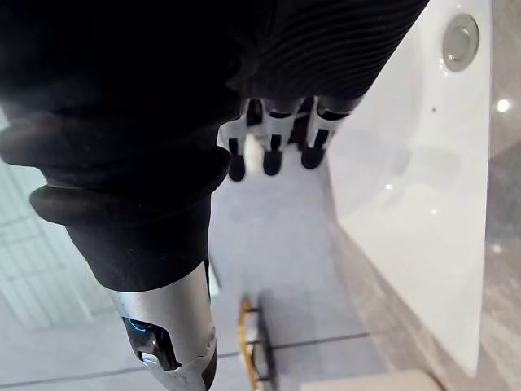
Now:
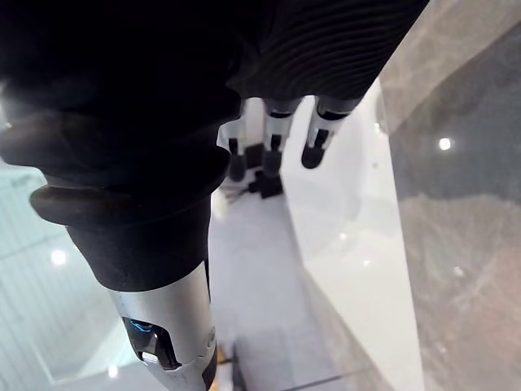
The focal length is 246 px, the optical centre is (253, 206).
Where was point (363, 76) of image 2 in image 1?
on the gripper
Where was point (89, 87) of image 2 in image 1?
on the gripper
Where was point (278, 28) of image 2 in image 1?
on the gripper
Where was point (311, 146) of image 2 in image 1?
on the gripper
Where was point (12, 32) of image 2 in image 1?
on the gripper
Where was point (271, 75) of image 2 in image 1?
on the gripper
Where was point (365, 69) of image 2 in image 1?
on the gripper
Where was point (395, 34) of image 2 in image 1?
on the gripper
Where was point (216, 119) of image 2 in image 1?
on the gripper
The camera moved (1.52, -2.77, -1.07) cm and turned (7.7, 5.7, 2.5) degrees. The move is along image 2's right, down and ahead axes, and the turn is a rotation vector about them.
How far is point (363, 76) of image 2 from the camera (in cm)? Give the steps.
In image 1: it moves with the camera, so can't triangulate
Depth ≈ 8.5 cm
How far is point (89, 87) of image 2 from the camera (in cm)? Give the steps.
In image 1: it moves with the camera, so can't triangulate
Depth ≈ 3.8 cm
